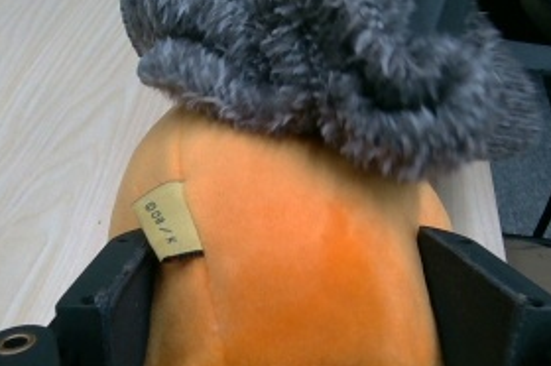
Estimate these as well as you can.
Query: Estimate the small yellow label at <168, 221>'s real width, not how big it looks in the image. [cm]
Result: 1.0 cm
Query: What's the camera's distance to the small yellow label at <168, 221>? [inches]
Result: 3.3 in
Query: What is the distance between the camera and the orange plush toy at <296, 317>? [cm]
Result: 7.7 cm
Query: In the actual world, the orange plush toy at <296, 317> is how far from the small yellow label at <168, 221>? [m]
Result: 0.031 m
